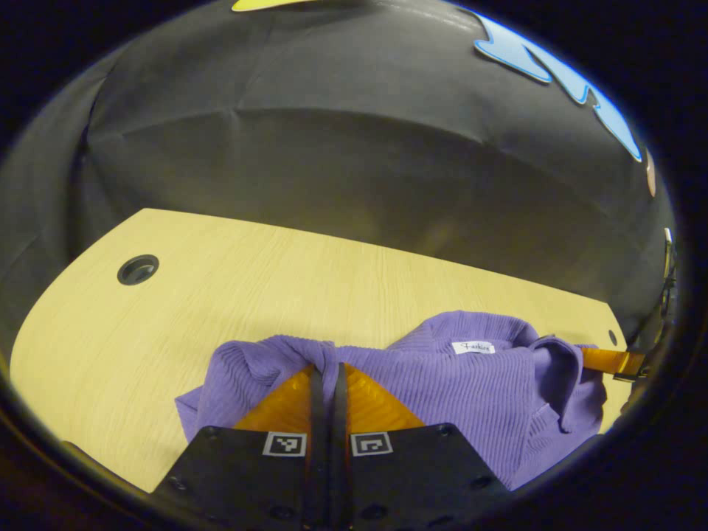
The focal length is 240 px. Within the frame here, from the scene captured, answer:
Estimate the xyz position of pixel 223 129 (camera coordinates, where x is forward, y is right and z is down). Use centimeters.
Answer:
(24.3, -17.6, -22.2)

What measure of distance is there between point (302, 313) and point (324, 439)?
0.13 metres

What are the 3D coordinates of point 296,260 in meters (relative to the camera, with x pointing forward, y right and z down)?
(0.250, -0.062, -0.006)

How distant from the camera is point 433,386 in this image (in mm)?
125

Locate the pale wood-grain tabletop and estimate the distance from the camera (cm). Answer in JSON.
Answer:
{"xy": [270, 288], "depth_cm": 20.7}

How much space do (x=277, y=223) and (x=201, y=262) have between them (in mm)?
135

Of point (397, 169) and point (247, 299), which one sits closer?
point (247, 299)

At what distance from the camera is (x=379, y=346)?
0.18m

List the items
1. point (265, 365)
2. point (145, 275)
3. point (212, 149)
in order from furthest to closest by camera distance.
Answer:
point (212, 149)
point (145, 275)
point (265, 365)

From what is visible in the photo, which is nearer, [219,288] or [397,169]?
[219,288]

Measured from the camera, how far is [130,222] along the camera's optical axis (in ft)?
0.79

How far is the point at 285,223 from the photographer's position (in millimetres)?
319

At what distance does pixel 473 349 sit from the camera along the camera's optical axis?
183mm

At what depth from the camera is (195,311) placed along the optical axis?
16.3cm

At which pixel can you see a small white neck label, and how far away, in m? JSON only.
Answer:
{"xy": [473, 347], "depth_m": 0.186}

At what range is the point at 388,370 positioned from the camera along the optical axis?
0.14m

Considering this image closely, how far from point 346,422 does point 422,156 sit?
0.29 metres

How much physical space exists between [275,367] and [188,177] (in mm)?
361

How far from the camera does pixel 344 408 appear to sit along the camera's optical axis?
0.09 metres
